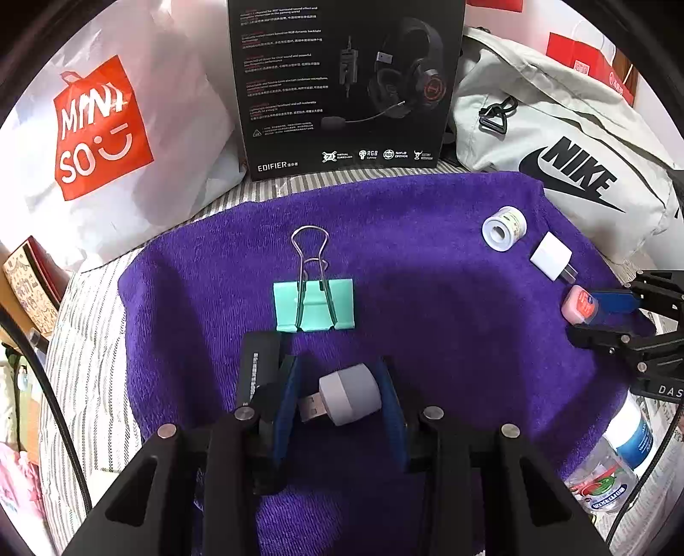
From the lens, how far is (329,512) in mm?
86

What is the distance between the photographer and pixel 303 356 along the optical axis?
130 millimetres

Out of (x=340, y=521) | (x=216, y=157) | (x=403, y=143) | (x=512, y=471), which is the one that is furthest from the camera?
(x=403, y=143)

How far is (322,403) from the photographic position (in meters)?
0.104

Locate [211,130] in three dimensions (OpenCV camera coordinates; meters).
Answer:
(-0.105, -0.138, 0.167)

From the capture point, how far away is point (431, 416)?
0.073 metres

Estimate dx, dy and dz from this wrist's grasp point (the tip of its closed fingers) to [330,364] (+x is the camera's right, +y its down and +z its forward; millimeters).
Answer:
(-4, -1, -2)

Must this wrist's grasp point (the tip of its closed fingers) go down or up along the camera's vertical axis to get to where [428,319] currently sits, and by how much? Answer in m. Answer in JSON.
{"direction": "up", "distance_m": 0.022}

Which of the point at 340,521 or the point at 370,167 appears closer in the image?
the point at 340,521

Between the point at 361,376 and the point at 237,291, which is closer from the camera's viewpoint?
the point at 361,376

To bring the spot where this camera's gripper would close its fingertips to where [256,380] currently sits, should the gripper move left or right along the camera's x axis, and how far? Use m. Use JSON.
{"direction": "left", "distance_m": 0.037}

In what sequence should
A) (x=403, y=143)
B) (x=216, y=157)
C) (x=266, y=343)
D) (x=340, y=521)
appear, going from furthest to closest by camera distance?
(x=403, y=143), (x=216, y=157), (x=266, y=343), (x=340, y=521)

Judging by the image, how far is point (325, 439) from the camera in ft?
0.349

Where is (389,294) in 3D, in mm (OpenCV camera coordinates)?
(30, -1, 153)

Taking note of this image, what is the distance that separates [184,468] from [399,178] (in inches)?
7.96

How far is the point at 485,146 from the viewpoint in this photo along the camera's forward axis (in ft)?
0.736

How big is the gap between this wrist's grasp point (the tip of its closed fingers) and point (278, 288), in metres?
0.049

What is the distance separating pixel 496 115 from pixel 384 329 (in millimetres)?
265

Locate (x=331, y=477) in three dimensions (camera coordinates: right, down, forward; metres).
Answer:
(-0.003, 0.080, 0.096)

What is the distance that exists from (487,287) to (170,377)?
0.193 metres

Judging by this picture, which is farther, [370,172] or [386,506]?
[370,172]

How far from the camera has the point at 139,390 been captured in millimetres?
84

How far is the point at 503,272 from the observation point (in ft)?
0.544

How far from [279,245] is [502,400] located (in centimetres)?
16.3

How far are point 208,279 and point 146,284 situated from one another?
4.0cm

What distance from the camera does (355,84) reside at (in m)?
0.176

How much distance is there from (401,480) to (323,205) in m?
0.163
